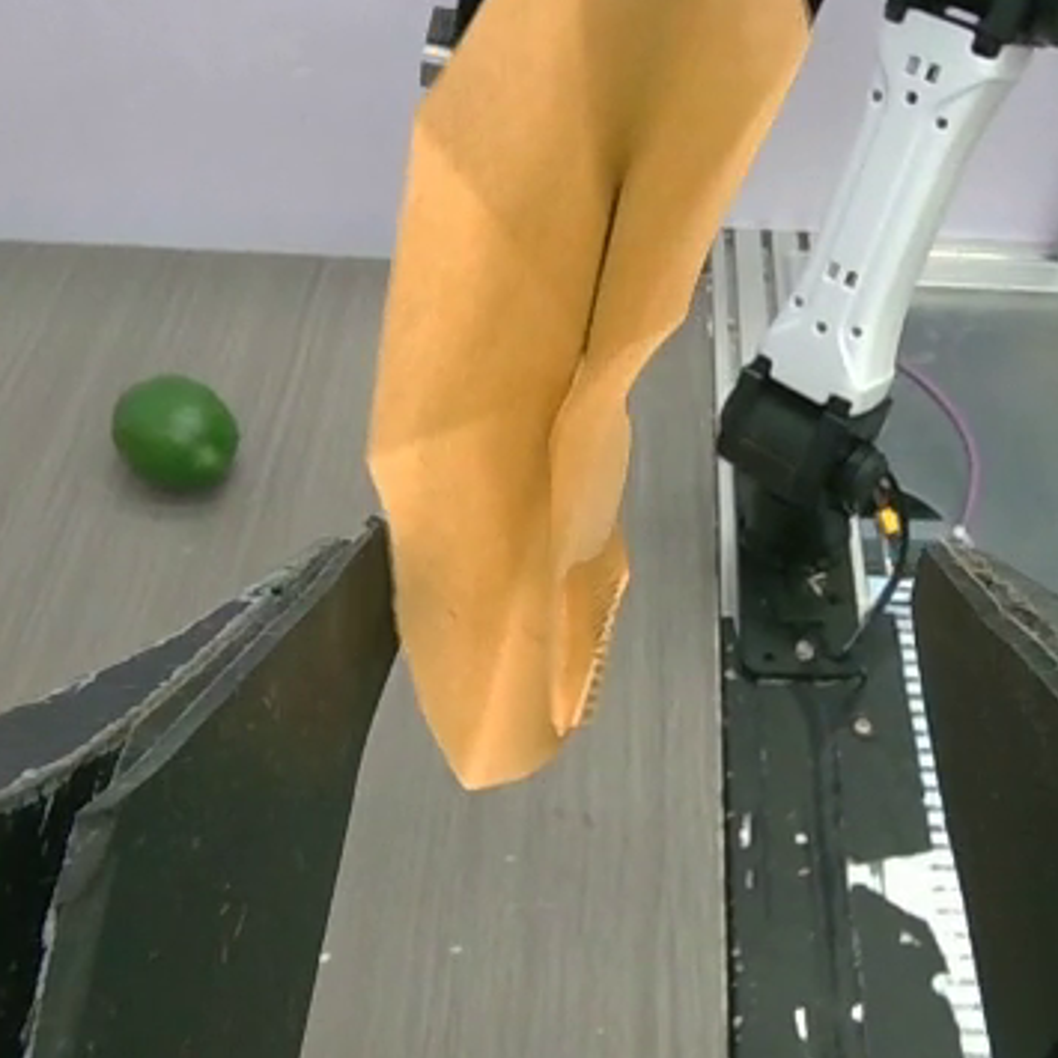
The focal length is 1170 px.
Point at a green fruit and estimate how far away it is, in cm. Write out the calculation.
Location: (177, 430)
Opposite edges: (111, 435), (236, 435)
Span in pixels = 236 − 111 = 125 px
True span ≈ 7.2 cm
Depth = focal length × true span ÷ span in pixels = 1170 × 7.2 ÷ 125 = 67.4 cm
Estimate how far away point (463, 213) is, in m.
0.147
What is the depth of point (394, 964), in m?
0.546
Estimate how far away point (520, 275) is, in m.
0.150
